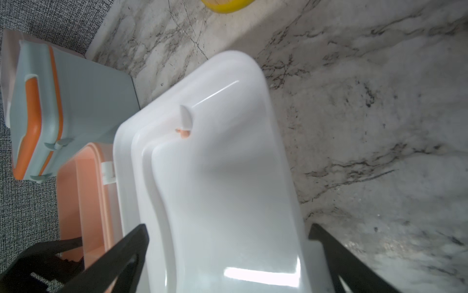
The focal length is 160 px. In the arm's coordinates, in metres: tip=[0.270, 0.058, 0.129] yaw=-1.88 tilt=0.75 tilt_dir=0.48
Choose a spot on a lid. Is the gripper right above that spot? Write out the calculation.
Lid: at (36, 117)
Where the gripper would land: (283, 193)
Offset right in the picture ≈ -0.283 m
Offset up in the picture ≈ 0.084 m
Picture right, in the arm's axes = (cos(yaw), sin(yaw)) = (cos(-1.88), sin(-1.88)) = (-0.304, -0.953)
Picture up, in the arm's axes = (-sin(yaw), cos(yaw)) = (0.953, -0.304)
Move = offset right × picture right + offset up × picture up = -0.283 × (-0.304, -0.953) + 0.084 × (0.953, -0.304) = (0.166, 0.244) m
Target = tip + move = (0.270, 0.058) + (0.166, 0.244) = (0.436, 0.302) m
Distance to move = √(0.166² + 0.244²) = 0.295 m
Lined up (within 0.02 m)? 0.295 ≥ 0.02, so no
